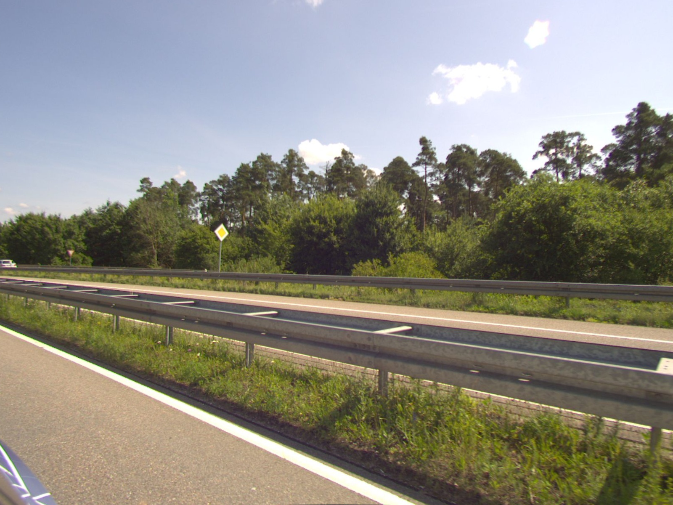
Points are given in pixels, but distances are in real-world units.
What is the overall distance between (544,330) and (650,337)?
1.56m

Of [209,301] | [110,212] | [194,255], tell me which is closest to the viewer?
[209,301]

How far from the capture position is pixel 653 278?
87.5 feet

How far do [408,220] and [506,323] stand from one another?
26.9m

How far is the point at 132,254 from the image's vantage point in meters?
62.5

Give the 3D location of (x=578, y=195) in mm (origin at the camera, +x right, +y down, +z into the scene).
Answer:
(15703, -3612, 27030)

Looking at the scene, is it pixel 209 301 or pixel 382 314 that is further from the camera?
pixel 209 301

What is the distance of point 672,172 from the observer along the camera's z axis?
38.1m

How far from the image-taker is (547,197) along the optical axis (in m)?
26.9

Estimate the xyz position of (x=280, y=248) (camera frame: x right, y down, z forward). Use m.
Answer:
(-5.35, -0.36, 40.50)

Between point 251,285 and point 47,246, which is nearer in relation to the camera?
point 251,285

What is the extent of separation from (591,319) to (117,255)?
68810mm

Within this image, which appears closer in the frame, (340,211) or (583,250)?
(583,250)

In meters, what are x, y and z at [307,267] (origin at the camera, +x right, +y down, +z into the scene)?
(-2.67, 1.31, 38.32)

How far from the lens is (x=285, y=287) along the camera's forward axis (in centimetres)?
1588

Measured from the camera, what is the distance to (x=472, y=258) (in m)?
32.5

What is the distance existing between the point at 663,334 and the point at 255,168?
6723cm

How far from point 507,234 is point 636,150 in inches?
887

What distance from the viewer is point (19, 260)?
6569 cm

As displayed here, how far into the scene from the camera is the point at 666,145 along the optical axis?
139 ft

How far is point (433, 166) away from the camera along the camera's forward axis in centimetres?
5949

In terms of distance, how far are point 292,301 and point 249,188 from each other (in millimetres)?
69805

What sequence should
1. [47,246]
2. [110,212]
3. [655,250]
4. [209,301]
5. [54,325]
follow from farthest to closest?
[110,212] → [47,246] → [655,250] → [209,301] → [54,325]
